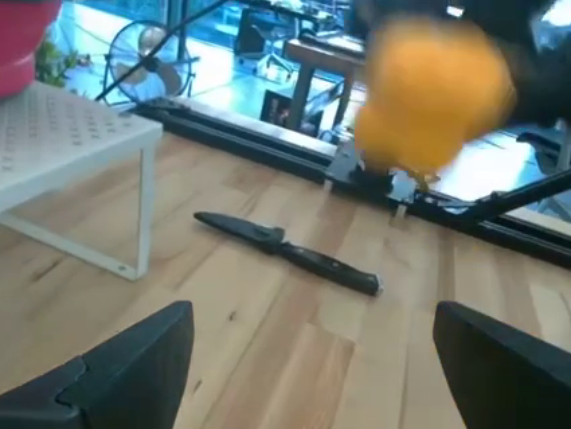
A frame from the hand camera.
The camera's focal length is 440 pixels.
[INFO] lateral move to align with the slim black knife at (262, 236): left by 3.2 cm
[INFO] forward reach from fingertips to the slim black knife at (262, 236): 33.1 cm
